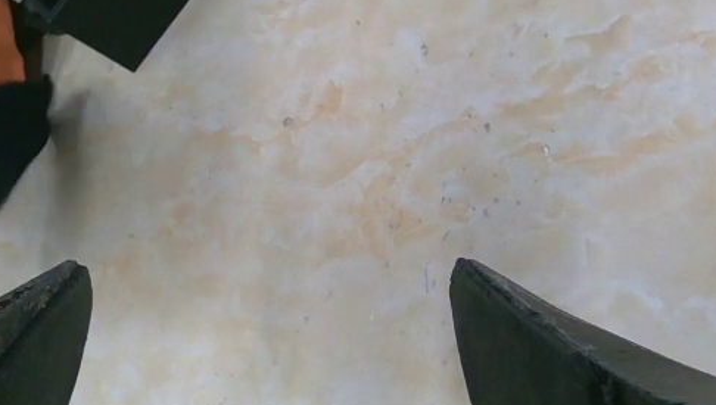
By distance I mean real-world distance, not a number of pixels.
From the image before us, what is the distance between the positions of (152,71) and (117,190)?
0.272 ft

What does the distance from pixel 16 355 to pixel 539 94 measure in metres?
0.269

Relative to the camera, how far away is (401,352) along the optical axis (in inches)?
12.26

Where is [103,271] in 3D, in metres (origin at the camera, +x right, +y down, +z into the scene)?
(-0.161, 0.044, 0.388)

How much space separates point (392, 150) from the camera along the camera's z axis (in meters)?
0.336

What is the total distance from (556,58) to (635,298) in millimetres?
117

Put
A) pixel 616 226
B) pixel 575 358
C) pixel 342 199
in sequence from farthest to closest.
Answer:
pixel 342 199 > pixel 616 226 > pixel 575 358

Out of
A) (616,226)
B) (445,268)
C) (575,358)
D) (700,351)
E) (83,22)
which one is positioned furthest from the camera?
(83,22)

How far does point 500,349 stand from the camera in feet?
0.392

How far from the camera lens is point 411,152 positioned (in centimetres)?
33.2

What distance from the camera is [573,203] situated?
29.9 cm

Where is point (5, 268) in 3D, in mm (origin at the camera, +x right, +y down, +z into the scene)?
(-247, 47, 421)

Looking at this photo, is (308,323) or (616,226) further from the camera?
(308,323)

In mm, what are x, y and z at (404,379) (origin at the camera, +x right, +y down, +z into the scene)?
(21, 84, 308)

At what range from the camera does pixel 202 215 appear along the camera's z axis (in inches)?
14.56

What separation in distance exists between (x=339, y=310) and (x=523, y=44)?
0.529 ft

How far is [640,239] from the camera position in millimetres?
286

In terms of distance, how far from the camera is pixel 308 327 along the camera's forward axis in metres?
0.331

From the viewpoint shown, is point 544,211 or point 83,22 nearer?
point 544,211

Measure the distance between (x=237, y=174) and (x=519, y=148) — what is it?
0.515 ft

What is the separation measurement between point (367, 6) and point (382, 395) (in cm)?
20.9

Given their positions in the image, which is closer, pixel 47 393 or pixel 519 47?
pixel 47 393

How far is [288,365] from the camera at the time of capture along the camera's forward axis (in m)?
0.331
